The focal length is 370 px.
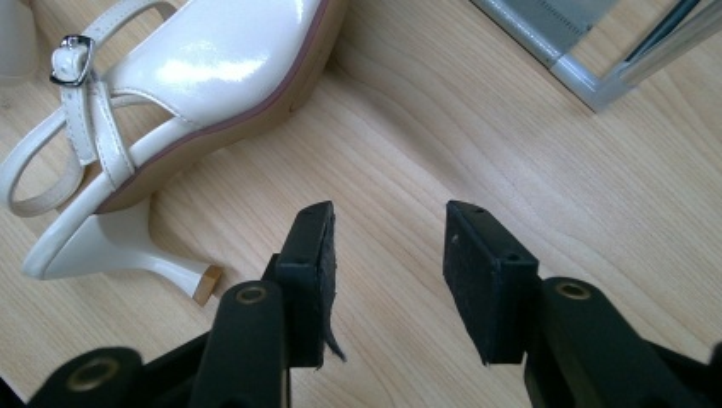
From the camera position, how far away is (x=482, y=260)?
79 mm

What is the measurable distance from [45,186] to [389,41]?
195 millimetres

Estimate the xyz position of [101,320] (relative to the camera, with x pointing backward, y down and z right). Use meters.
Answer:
(-0.180, 0.057, -0.127)

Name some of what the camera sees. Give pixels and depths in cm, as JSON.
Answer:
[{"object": "shoe", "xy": [212, 58], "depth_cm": 12.7}]

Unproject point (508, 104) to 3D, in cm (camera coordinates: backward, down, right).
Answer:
(-19.7, -5.4, 8.0)

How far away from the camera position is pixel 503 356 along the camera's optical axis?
7.8 centimetres

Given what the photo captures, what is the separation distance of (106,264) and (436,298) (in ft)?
0.494

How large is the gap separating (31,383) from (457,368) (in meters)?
0.205

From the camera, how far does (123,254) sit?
15.7 cm

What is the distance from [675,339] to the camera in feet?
0.603

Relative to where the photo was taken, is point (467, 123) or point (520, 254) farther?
point (467, 123)

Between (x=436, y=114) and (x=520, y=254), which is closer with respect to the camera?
(x=520, y=254)

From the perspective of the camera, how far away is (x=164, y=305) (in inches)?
7.16

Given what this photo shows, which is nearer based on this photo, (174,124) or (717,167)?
(174,124)

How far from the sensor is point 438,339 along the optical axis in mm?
182

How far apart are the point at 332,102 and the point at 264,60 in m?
0.071

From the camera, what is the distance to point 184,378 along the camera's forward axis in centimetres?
6.3

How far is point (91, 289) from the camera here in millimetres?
182
